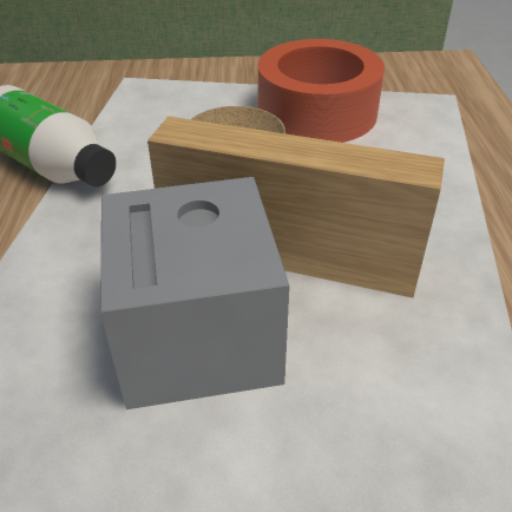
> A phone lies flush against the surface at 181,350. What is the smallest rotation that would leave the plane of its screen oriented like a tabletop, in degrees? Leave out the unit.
90
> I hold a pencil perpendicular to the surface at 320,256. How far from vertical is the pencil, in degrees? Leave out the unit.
90
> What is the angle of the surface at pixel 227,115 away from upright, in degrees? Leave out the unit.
27
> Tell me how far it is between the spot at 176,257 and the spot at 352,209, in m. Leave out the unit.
0.11
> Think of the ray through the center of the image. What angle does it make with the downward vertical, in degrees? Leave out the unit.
47
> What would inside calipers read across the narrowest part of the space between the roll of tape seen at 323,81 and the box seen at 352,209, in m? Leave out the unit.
0.13
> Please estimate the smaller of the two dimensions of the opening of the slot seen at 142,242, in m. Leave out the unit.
0.01
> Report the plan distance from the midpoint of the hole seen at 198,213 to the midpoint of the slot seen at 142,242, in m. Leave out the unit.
0.04
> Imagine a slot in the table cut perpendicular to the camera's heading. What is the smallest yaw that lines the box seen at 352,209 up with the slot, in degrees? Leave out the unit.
17
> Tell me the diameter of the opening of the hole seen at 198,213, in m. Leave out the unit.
0.02
